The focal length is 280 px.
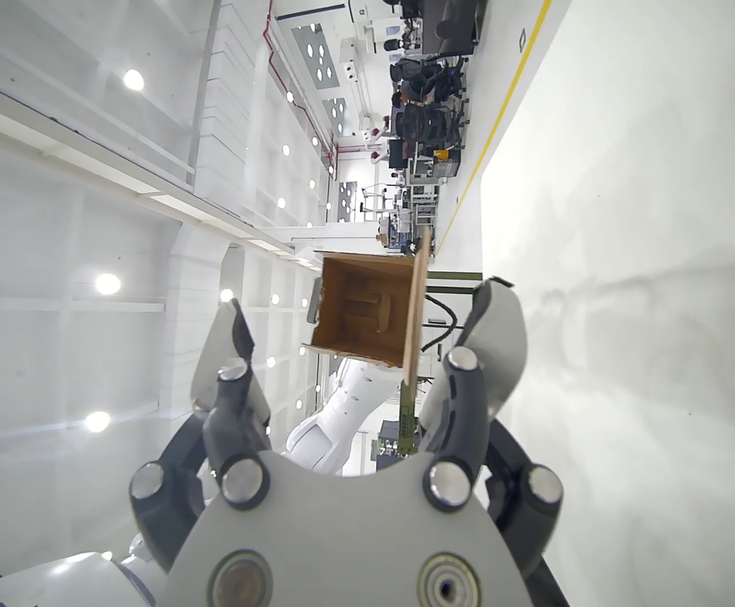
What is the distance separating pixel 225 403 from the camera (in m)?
0.081

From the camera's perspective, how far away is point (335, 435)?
0.533m

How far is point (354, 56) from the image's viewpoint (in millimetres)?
5276

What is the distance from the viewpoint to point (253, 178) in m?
4.976

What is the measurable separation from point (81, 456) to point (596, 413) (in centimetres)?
482.9

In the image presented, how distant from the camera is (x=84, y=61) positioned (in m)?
2.888

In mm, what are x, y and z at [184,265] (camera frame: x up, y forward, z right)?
(398, 4181, -2579)

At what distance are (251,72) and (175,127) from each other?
6.118ft

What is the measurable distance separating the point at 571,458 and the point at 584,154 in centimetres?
29.4

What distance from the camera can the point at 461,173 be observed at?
3.934m

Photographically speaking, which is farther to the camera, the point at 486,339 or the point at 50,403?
the point at 50,403

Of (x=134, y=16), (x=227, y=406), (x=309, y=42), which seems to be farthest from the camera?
(x=309, y=42)

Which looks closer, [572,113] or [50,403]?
[572,113]

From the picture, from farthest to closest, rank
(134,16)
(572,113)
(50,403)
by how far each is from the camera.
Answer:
(134,16), (50,403), (572,113)

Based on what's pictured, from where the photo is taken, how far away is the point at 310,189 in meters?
6.727

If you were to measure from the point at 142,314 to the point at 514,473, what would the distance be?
191.23 inches

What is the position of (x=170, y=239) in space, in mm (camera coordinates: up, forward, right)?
(818, 4244, -2852)

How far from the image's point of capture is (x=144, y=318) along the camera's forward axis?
3879mm

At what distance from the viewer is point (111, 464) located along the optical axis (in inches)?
131.36

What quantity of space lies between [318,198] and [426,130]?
357.7 cm

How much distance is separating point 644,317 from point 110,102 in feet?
16.615

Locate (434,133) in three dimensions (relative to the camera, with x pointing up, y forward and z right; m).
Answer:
(2.324, 3.938, 1.197)

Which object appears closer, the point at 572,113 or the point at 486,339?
the point at 486,339
